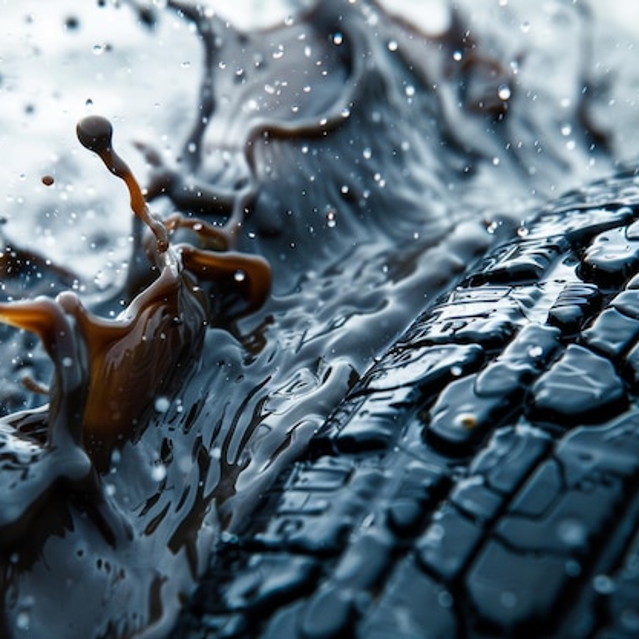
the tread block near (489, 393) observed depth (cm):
32.8
